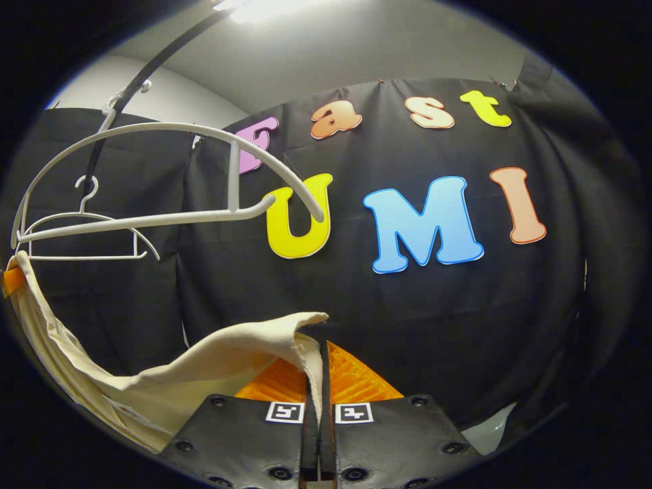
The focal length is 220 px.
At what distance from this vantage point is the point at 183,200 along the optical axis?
0.971m

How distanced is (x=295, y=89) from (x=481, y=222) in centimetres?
234.9

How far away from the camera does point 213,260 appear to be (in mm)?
838

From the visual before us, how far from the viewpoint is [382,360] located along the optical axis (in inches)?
22.20

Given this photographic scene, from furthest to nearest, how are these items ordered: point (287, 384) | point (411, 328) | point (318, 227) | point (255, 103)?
point (255, 103) → point (318, 227) → point (411, 328) → point (287, 384)

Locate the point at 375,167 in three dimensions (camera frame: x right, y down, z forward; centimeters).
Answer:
(17.0, -29.7, 68.2)

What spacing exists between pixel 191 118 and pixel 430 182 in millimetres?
2272

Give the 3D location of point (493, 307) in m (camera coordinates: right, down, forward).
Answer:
(0.500, 0.207, 0.478)

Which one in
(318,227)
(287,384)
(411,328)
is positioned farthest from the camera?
(318,227)

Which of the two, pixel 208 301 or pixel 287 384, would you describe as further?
pixel 208 301

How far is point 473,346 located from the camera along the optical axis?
0.482 m

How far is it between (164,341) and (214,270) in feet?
1.534

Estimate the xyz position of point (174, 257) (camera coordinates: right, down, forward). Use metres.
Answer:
(-0.726, 0.064, 0.861)

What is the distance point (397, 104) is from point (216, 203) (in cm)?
95.5

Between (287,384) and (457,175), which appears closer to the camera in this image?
(287,384)

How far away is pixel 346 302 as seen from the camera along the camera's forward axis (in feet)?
2.075

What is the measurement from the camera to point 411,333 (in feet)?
1.808

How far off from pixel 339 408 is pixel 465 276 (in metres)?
0.609

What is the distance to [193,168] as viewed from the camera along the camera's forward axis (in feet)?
3.301

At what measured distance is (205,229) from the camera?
873mm

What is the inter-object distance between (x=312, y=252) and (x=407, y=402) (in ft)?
2.075

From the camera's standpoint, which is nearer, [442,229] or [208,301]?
[442,229]

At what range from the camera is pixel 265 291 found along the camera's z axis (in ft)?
2.392
